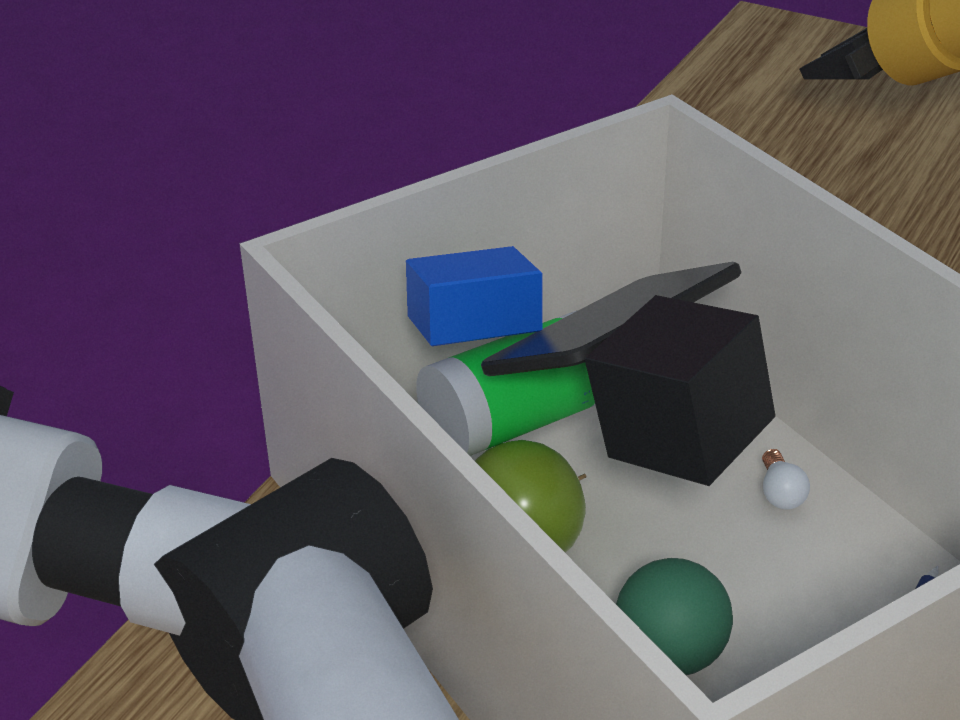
### Depth reading at the block at pixel (474, 295)? Report lengths in centimetres.
approx. 83.6 cm

### What's the range from the camera to point (327, 134)? Report lengths in centimetres.
approx. 313.9 cm

### Please report the distance between the lens and the bulb at pixel (784, 481). Report lengths in centimetres.
approx. 90.1 cm

### How far into the scene is the phone at pixel (604, 320), counting from the camera? Report lengths in centimetres.
approx. 82.9 cm

### So is point (427, 237) further from the camera than 200 cm, would you say?
no

### In terms of distance to the camera, which is greater: point (698, 218) or point (391, 133)?
point (391, 133)

### Estimate how far from the lens point (792, 655) is. Report lengths in centimetres.
approx. 82.9 cm

### What's the range from the camera to point (741, 144)? Report lengths in centimetres.
approx. 92.6 cm

